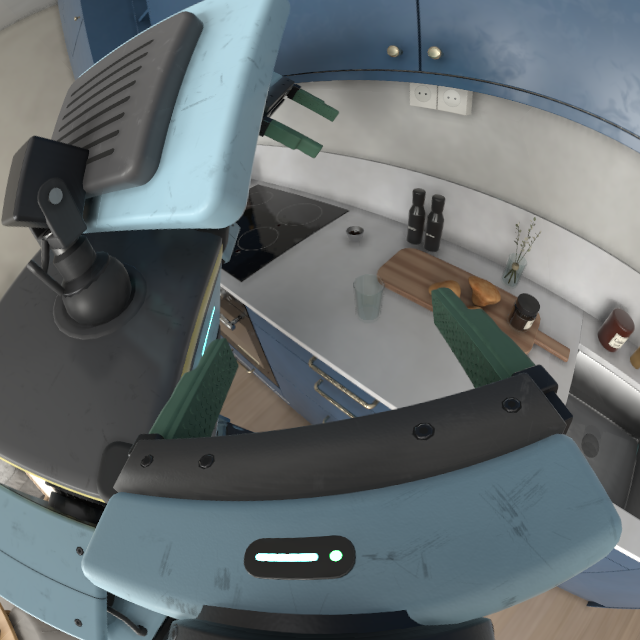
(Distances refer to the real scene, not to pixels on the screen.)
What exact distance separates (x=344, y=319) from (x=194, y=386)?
24.18 inches

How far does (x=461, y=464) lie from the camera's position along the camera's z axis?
0.045 m

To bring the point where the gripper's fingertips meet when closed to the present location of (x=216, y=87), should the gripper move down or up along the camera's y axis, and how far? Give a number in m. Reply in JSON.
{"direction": "up", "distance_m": 0.153}

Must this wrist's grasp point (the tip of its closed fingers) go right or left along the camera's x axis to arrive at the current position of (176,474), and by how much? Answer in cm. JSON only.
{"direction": "left", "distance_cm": 4.0}

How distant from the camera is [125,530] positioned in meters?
0.043

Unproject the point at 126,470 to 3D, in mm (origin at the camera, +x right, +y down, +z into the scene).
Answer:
(-54, 42, 62)

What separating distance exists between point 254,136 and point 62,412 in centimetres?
23.8

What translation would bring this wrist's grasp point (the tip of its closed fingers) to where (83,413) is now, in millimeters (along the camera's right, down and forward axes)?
(-175, 62, 3)

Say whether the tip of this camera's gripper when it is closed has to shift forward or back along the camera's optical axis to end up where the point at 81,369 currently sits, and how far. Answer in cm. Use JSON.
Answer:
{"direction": "forward", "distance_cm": 2.2}

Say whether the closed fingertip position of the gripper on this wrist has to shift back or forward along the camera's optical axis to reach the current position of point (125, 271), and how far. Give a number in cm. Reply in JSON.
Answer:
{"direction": "forward", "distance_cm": 7.3}

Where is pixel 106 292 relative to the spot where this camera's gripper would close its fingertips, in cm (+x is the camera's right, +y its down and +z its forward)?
(-18.3, -2.9, 4.7)

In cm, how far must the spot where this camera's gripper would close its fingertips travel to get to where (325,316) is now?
58.1

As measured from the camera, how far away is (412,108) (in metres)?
0.687

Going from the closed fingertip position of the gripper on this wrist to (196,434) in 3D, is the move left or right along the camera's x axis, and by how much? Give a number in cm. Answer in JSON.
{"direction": "left", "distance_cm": 5.5}

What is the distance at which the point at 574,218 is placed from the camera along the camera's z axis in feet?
1.789

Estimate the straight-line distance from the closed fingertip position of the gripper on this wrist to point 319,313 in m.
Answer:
0.590

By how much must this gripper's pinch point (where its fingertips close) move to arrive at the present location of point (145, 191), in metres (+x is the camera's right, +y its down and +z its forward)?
(-0.123, -0.092, 0.009)

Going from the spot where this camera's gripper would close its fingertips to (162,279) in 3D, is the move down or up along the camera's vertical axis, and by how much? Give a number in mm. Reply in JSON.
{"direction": "up", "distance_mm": 45}

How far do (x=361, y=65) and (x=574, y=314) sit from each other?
33.54 inches

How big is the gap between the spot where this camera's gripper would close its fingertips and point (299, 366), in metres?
0.752
